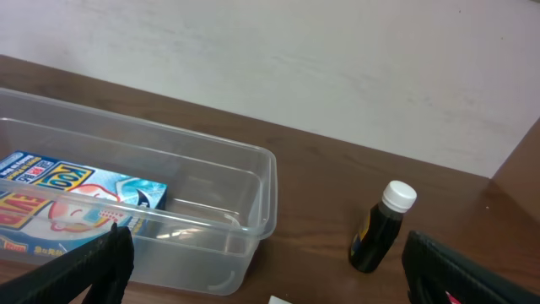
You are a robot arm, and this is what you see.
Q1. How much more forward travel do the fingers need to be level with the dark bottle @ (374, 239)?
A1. Estimated 160 mm.

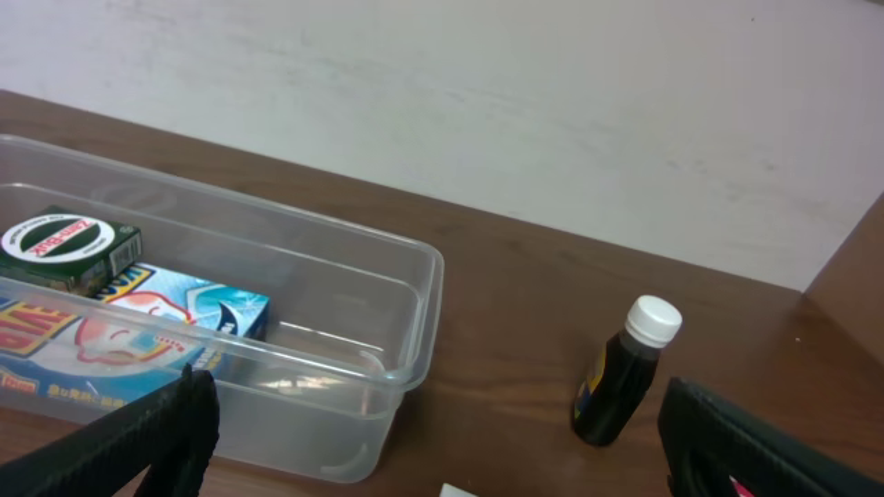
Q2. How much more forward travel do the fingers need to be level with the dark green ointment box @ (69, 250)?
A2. Estimated 174 mm.

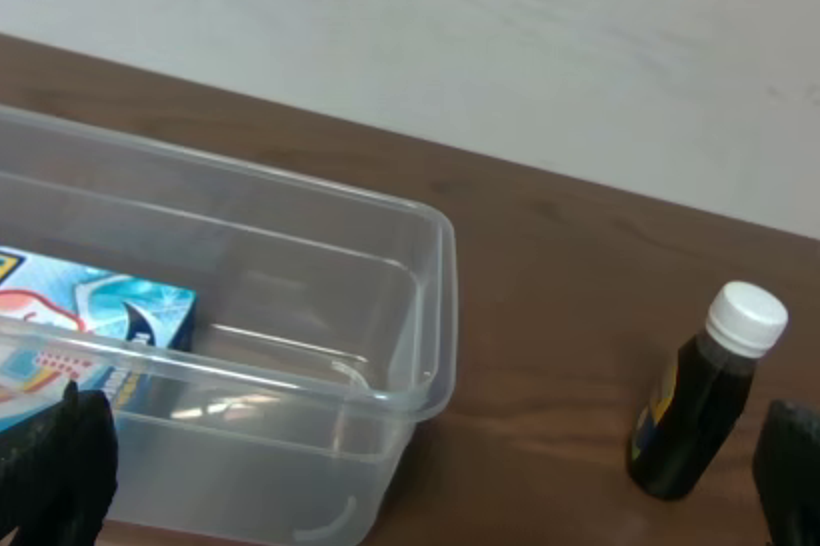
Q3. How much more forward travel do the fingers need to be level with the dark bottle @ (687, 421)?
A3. Estimated 160 mm.

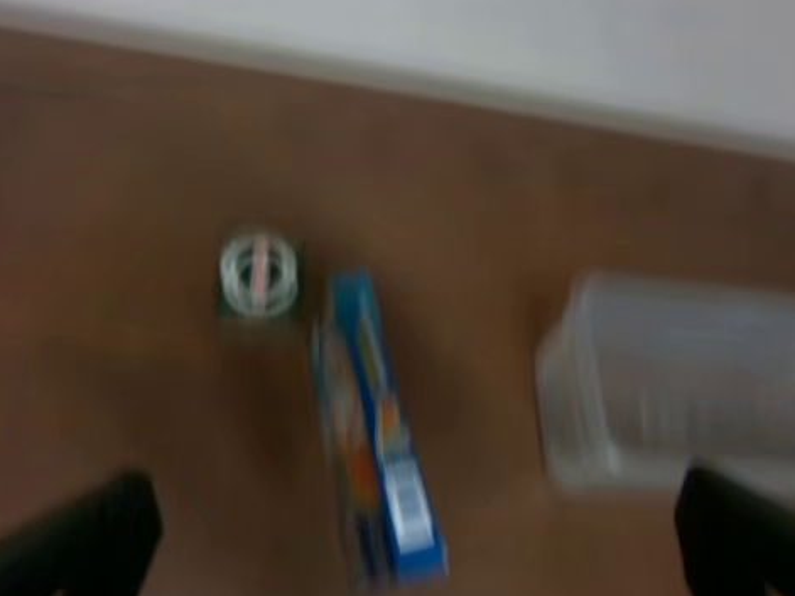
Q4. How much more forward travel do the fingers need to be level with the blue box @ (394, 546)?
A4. Estimated 114 mm.

